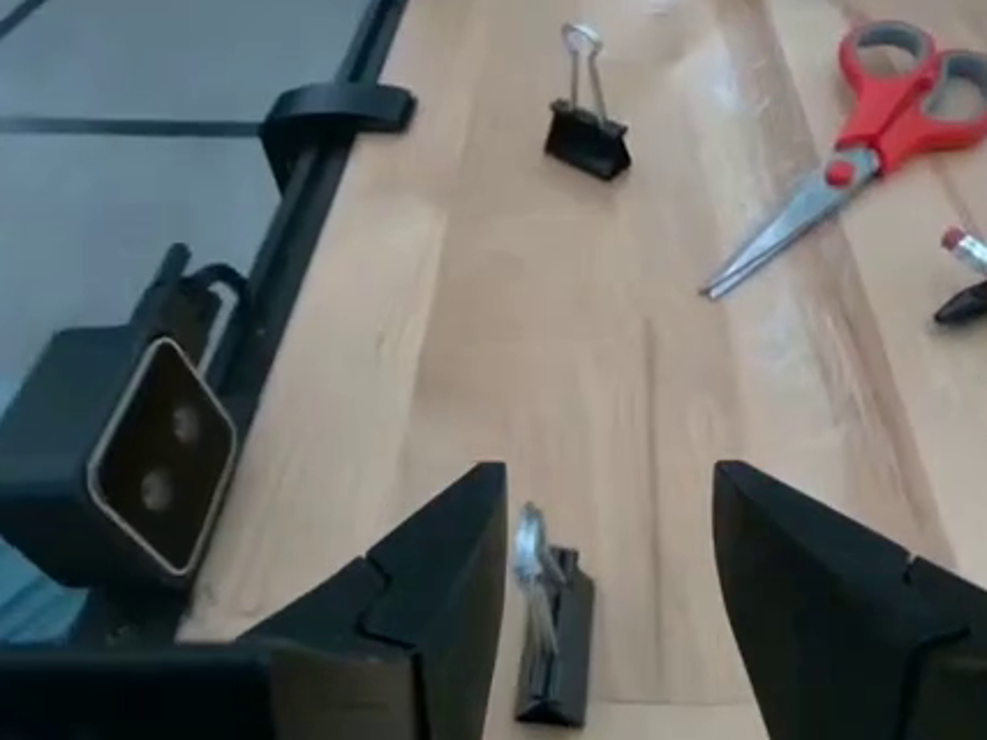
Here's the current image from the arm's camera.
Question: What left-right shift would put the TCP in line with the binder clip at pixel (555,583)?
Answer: Left by 0.006 metres

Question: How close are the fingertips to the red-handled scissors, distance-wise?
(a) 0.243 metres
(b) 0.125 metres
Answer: a

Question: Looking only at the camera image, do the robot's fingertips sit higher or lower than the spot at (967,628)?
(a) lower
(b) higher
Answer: b

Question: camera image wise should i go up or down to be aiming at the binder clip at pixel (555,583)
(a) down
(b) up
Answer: a

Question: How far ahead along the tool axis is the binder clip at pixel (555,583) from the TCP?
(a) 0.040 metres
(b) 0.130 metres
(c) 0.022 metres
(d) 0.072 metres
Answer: a

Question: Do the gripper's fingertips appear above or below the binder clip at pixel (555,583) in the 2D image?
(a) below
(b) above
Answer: b

